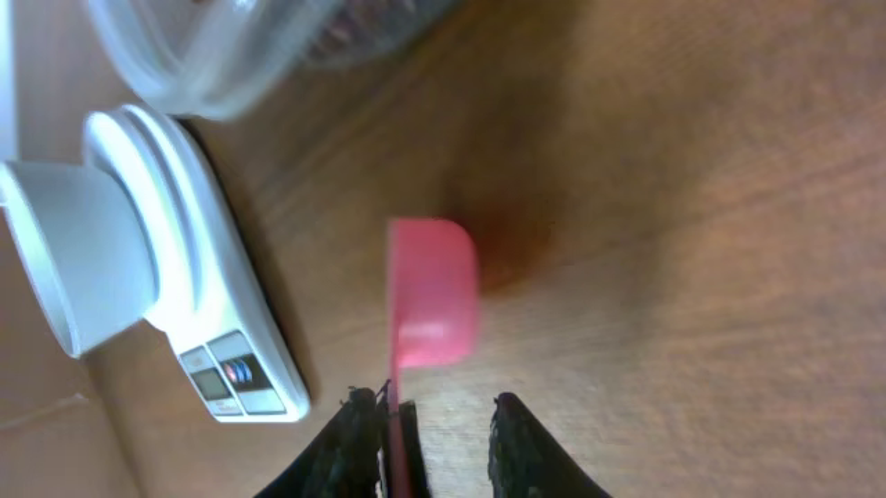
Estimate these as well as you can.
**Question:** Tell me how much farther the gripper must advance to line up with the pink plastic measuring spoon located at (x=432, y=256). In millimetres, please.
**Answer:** Estimated 45 mm.

